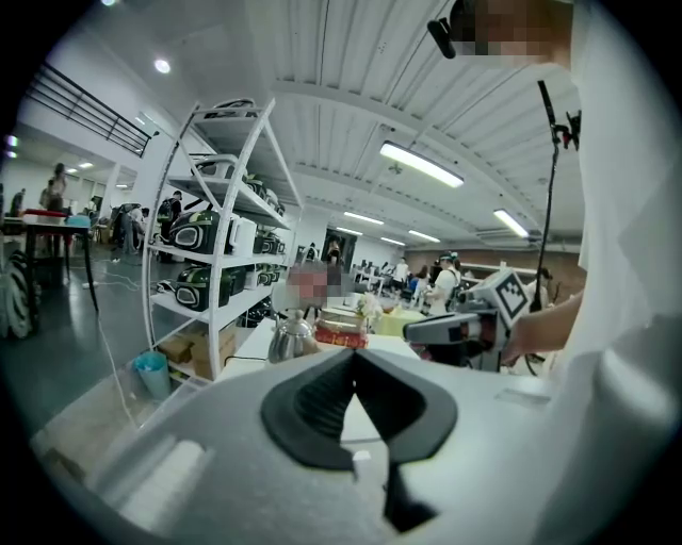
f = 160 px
**Guess how far the surface at (263, 270) is from the lens. Report lengths in meters. Roughly is fine. Answer in JSON.**
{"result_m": 1.8}

**how far the surface at (319, 168) from the surface at (263, 270)
Report lengths in meters. Roughly is fine. Answer in JSON.**
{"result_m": 2.5}

**Which one is deeper in the image, the surface at (255, 230) or the surface at (336, 190)? Answer in JSON.**
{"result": "surface at (336, 190)"}

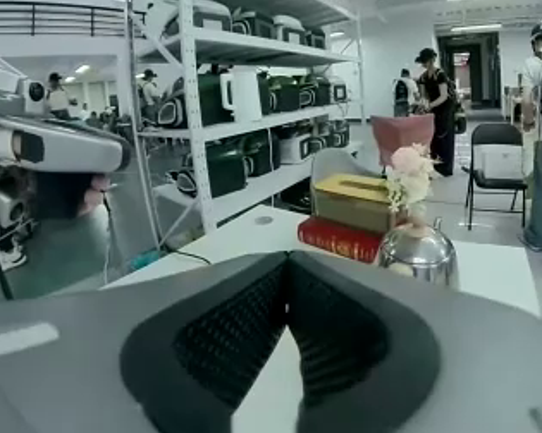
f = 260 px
**Guess how far the surface at (100, 193) is from the lens. Report lengths in meters. Roughly is fine. Answer in JSON.**
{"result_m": 0.2}

**how far the surface at (176, 93) from the surface at (336, 198)
Report lengths in meters. Roughly is fine. Answer in JSON.**
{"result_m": 0.9}

**Which one is deeper in the image, the surface at (336, 198) or the surface at (102, 19)? Answer in JSON.**
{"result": "surface at (102, 19)"}

